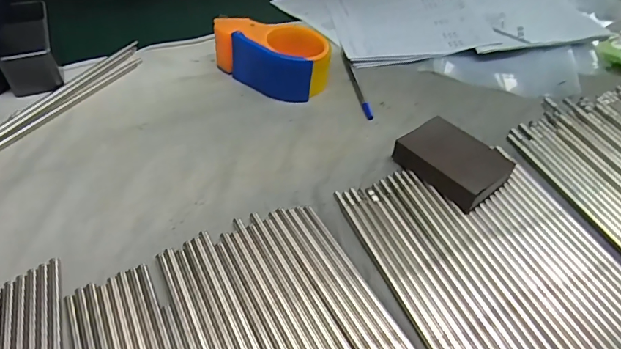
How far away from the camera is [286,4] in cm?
67.0

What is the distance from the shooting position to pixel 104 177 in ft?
1.339

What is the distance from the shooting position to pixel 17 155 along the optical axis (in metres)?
0.422

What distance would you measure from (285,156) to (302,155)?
0.018 m

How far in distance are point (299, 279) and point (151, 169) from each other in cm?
18.8

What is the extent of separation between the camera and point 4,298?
1.058 ft

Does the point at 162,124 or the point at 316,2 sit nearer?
the point at 162,124

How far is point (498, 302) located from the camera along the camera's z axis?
0.340 meters

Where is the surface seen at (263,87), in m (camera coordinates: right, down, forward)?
(-0.056, -0.104, 0.506)

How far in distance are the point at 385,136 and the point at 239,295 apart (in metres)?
0.241

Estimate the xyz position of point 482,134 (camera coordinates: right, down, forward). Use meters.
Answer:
(0.200, -0.046, 0.490)

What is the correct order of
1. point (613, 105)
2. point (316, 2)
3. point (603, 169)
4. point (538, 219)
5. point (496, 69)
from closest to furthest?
point (538, 219), point (603, 169), point (613, 105), point (496, 69), point (316, 2)

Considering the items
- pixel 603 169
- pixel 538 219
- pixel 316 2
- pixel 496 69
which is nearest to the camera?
pixel 538 219

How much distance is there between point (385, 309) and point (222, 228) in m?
0.155

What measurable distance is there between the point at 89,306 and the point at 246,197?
0.155m

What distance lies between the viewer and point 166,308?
32.4cm

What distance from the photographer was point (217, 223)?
0.378 meters

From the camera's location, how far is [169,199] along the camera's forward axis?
39.6 centimetres

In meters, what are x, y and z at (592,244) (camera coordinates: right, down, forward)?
(0.260, 0.064, 0.388)

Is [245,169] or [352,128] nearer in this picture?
[245,169]

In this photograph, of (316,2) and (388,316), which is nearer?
(388,316)

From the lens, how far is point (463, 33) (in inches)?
23.74

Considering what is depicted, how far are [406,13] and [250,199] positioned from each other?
1.396ft
